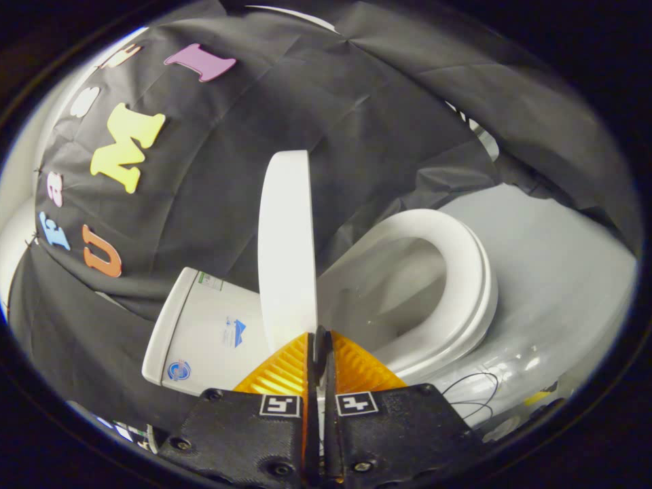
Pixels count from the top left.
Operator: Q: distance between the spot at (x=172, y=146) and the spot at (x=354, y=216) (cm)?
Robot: Around 90.4 cm
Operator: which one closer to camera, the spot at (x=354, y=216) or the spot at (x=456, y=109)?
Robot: The spot at (x=456, y=109)
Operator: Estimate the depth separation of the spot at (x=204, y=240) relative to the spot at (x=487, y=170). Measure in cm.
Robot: Around 23.8 cm
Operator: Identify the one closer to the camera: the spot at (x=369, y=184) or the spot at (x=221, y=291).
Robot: The spot at (x=221, y=291)
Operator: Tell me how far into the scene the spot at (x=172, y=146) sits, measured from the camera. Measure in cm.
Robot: Around 61.7 cm
